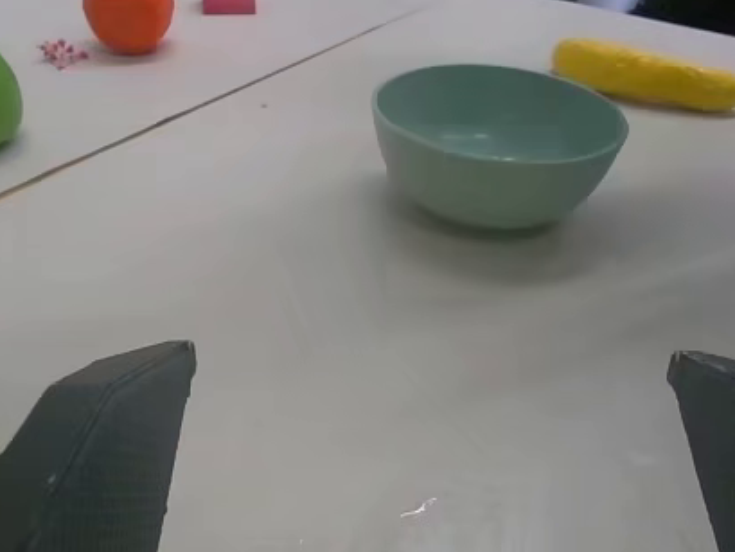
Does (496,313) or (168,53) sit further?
(168,53)

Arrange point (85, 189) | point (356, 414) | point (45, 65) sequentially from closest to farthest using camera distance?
point (356, 414), point (85, 189), point (45, 65)

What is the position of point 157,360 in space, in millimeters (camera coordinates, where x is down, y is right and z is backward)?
(11, -26, -88)

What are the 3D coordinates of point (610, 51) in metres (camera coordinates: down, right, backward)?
(-0.162, 0.175, -0.517)

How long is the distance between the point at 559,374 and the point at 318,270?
0.115 meters

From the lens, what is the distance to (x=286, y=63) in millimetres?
548

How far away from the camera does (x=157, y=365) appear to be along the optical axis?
87 millimetres

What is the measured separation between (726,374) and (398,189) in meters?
0.306

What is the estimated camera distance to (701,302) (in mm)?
321

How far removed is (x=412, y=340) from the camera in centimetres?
28.6

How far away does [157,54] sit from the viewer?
0.538 m

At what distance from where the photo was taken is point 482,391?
26.5 centimetres

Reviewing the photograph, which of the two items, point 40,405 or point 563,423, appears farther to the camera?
point 563,423

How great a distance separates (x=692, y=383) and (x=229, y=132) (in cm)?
38.2

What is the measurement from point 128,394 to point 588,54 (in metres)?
0.510

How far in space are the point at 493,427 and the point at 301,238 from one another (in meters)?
0.139

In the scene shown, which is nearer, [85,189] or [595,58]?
[85,189]

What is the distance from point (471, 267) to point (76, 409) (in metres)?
0.271

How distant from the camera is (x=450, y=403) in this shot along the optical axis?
25.9cm

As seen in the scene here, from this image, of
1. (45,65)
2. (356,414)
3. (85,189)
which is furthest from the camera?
(45,65)

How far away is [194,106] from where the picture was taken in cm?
46.9

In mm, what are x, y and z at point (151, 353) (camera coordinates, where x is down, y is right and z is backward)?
(10, -27, -90)

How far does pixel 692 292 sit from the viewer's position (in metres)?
0.329
